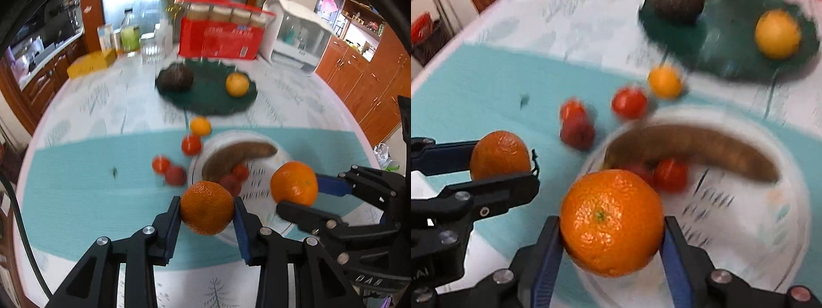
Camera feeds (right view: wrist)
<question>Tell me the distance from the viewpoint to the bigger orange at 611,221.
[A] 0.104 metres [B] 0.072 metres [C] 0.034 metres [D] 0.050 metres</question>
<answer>[A]</answer>
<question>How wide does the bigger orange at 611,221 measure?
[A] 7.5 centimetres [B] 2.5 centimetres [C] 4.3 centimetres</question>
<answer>[C]</answer>
